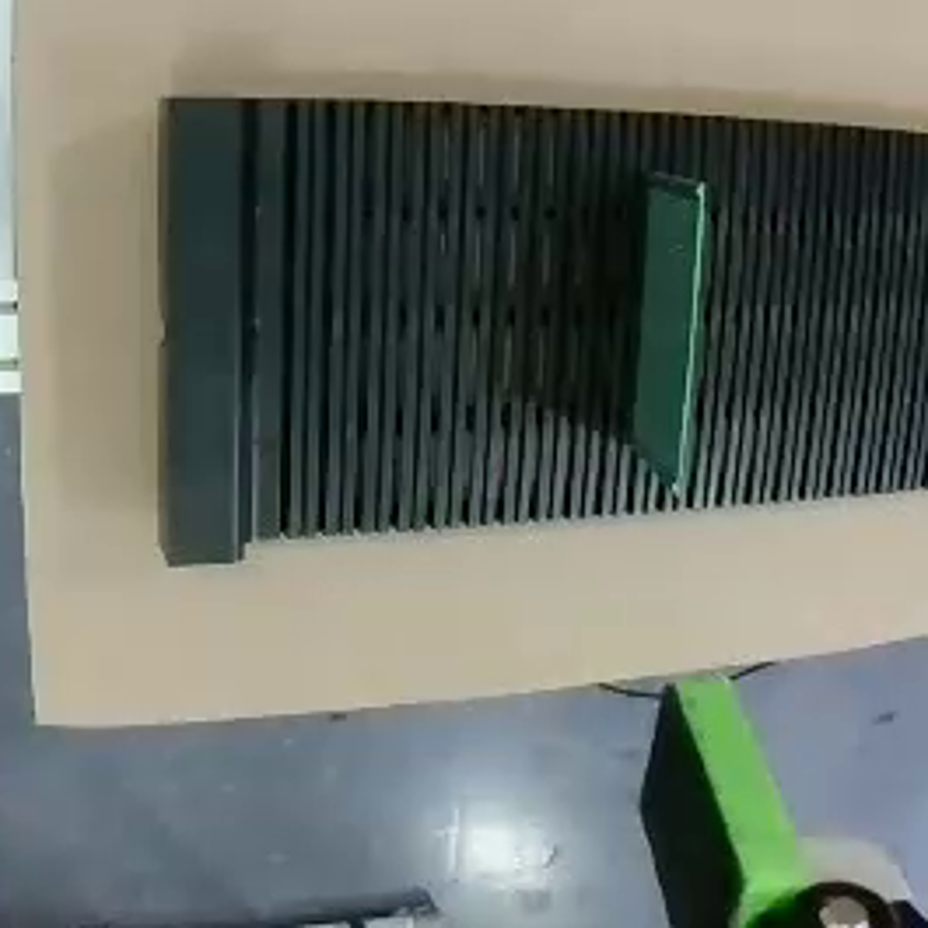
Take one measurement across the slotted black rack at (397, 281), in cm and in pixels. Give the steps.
Physical size ≈ 17.4 cm
Edge pixels: (637, 113), (637, 509)
Size in pixels = 509 − 113 = 396 px
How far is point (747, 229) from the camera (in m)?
0.526
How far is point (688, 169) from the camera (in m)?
0.514
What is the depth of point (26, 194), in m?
0.478
